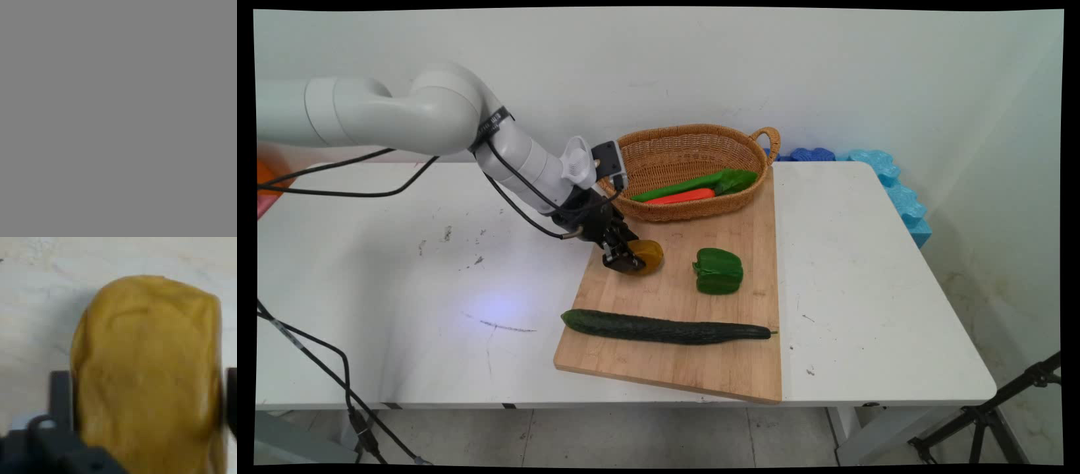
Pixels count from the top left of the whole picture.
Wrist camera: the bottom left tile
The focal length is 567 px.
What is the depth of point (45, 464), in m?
0.132
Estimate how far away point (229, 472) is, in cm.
24.0
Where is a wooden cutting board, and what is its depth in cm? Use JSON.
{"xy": [38, 248], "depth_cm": 26.0}
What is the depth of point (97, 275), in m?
0.256
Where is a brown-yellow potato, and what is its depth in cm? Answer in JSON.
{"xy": [150, 371], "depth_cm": 18.2}
